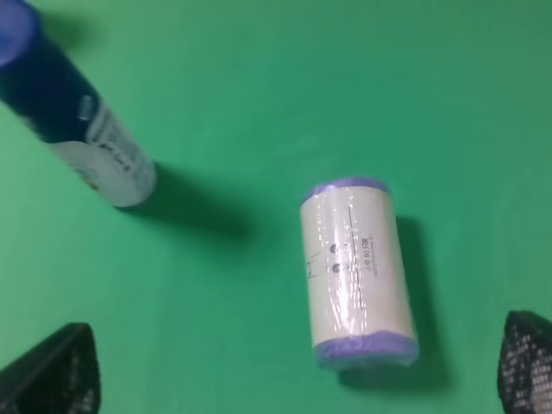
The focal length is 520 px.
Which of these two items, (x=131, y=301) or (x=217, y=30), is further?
(x=217, y=30)

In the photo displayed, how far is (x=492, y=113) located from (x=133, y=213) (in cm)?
29.5

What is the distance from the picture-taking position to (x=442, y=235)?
0.377 metres

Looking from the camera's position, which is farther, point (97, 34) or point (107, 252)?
point (97, 34)

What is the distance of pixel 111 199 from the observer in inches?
15.75

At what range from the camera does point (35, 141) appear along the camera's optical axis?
459 millimetres

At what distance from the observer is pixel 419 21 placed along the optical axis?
460 mm

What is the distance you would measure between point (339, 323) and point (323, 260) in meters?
0.040

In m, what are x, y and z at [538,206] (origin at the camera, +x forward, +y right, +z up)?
(0.377, 0.190, 0.003)

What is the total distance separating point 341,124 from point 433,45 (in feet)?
0.360

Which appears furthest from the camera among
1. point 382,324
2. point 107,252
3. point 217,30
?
point 217,30

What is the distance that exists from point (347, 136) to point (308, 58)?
0.089m

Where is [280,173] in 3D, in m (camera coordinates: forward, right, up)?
(0.415, 0.006, 0.030)

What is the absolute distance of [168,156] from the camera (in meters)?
0.435

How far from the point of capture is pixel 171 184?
42.3cm

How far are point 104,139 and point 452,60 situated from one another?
0.948 ft

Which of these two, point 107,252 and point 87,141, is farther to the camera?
point 107,252

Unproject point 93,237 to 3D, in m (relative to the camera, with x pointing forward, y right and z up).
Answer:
(0.411, -0.142, -0.021)

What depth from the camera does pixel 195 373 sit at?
0.356m

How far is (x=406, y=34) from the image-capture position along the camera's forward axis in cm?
45.6

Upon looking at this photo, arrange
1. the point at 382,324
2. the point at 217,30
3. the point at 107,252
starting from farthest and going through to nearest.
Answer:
the point at 217,30
the point at 107,252
the point at 382,324

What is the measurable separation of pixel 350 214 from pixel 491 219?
121 millimetres

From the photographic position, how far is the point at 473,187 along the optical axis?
38.9 cm
